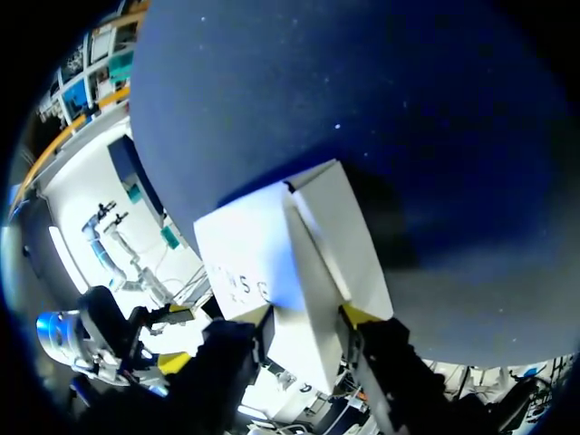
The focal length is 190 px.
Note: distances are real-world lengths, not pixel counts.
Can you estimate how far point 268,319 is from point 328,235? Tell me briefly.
About 5.5 cm, straight-line.
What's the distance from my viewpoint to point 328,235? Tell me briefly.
8.9 cm.
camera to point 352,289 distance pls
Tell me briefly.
Close to 10.3 cm.
